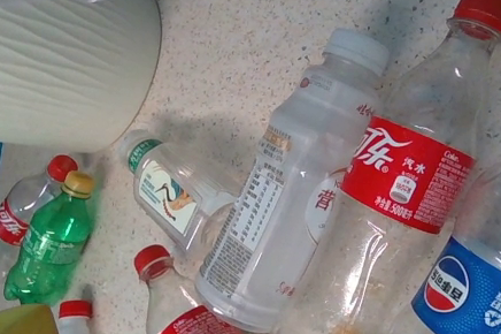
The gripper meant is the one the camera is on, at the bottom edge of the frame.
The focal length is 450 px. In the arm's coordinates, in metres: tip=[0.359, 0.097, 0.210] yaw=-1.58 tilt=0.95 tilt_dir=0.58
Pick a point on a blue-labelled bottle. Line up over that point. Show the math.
Blue-labelled bottle: at (472, 300)
Going straight down, the gripper lands at: (470, 305)
Offset right in the picture ≈ 0.001 m
Offset up in the picture ≈ 0.002 m
Picture right, in the arm's axes = (cos(yaw), sin(yaw)) = (cos(-1.58), sin(-1.58)) = (-0.009, -1.000)
Picture up, in the arm's axes = (-sin(yaw), cos(yaw)) = (1.000, -0.009)
Move = offset right × picture right + offset up × picture up = 0.001 × (-0.009, -1.000) + 0.002 × (1.000, -0.009) = (0.002, -0.001) m
Target = tip + move = (0.359, 0.097) + (0.002, -0.001) = (0.361, 0.096) m
Length of the move = √(0.002² + (-0.001)²) = 0.002 m
Lined up to begin with (within 0.02 m)? 0.002 < 0.02, so yes
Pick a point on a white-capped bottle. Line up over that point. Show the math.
White-capped bottle: at (283, 190)
Going straight down, the gripper lands at: (470, 305)
Offset right in the picture ≈ -0.101 m
Offset up in the picture ≈ 0.065 m
Picture right, in the arm's axes = (cos(yaw), sin(yaw)) = (cos(-1.58), sin(-1.58)) = (-0.009, -1.000)
Picture up, in the arm's axes = (-sin(yaw), cos(yaw)) = (1.000, -0.009)
Move = offset right × picture right + offset up × picture up = -0.101 × (-0.009, -1.000) + 0.065 × (1.000, -0.009) = (0.066, 0.100) m
Target = tip + move = (0.359, 0.097) + (0.066, 0.100) = (0.425, 0.197) m
Length of the move = √(0.066² + 0.100²) = 0.120 m
Lined up to begin with (within 0.02 m)? 0.120 ≥ 0.02, so no
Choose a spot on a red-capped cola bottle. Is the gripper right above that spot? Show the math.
Red-capped cola bottle: at (403, 179)
Going straight down, the gripper lands at: (470, 305)
Offset right in the picture ≈ -0.026 m
Offset up in the picture ≈ 0.061 m
Picture right, in the arm's axes = (cos(yaw), sin(yaw)) = (cos(-1.58), sin(-1.58)) = (-0.009, -1.000)
Picture up, in the arm's axes = (-sin(yaw), cos(yaw)) = (1.000, -0.009)
Move = offset right × picture right + offset up × picture up = -0.026 × (-0.009, -1.000) + 0.061 × (1.000, -0.009) = (0.061, 0.025) m
Target = tip + move = (0.359, 0.097) + (0.061, 0.025) = (0.420, 0.122) m
Length of the move = √(0.061² + 0.025²) = 0.066 m
Lined up (within 0.02 m)? 0.066 ≥ 0.02, so no
